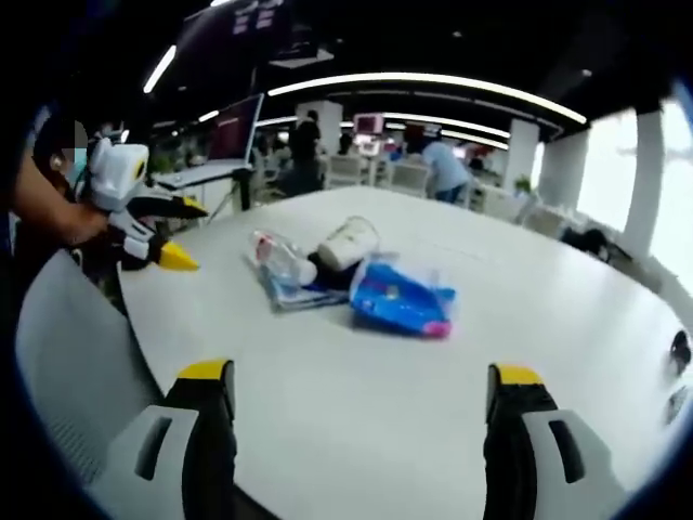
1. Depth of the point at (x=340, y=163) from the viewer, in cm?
approximately 288.3 centimeters
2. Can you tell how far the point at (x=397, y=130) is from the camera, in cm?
approximately 484.9 centimeters
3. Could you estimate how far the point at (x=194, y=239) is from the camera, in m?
approximately 0.456 meters
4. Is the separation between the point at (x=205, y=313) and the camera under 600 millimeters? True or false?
true
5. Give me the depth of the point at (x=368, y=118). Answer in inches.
approximately 122.7 inches
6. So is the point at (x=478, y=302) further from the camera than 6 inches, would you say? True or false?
true
